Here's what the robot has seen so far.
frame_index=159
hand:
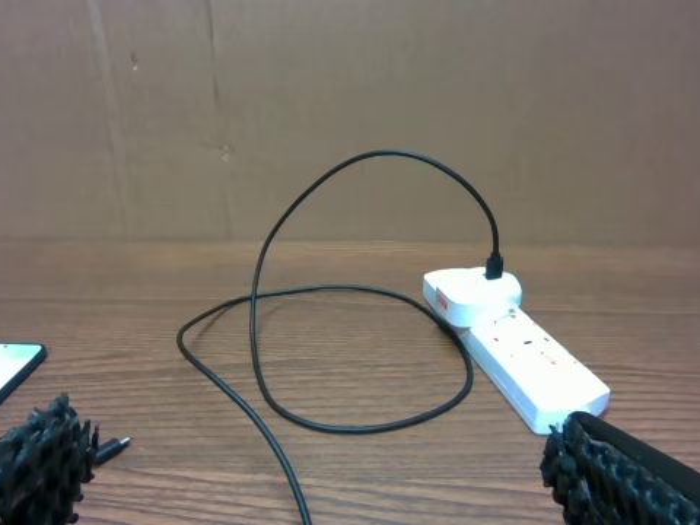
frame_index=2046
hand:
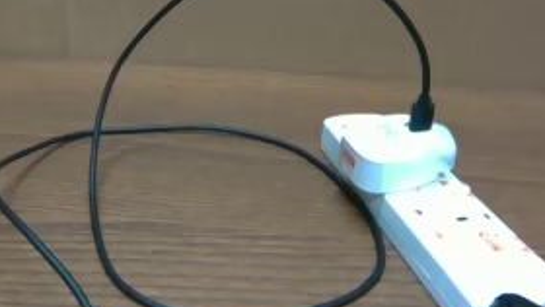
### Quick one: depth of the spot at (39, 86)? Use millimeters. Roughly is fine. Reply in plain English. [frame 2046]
Roughly 558 mm from the viewpoint.

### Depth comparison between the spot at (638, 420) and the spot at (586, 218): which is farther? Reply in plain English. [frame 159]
It's the spot at (586, 218).

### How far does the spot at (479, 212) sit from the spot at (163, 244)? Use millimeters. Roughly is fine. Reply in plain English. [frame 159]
Just about 416 mm.

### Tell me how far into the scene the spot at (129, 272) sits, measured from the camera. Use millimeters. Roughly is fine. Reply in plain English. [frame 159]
The camera is 555 mm from the spot at (129, 272).

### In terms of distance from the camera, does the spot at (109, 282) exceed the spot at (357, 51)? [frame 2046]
no

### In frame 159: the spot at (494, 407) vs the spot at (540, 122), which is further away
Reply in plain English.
The spot at (540, 122), by depth.

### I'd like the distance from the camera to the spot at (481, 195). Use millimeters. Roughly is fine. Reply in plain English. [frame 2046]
It's 478 mm away.

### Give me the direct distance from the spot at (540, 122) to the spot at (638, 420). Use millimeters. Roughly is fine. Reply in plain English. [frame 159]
Roughly 353 mm.

